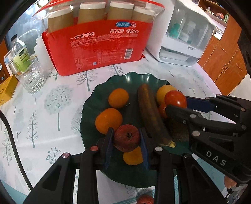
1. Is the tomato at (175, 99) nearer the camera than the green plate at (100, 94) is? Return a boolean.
true
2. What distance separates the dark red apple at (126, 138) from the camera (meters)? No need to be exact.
0.10 meters
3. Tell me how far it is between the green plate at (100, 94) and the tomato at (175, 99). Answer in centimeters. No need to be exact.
14 centimeters
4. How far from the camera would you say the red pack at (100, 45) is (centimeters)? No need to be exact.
19 centimeters
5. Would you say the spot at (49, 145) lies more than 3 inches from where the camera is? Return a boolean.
true
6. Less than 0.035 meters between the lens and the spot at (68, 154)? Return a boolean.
false
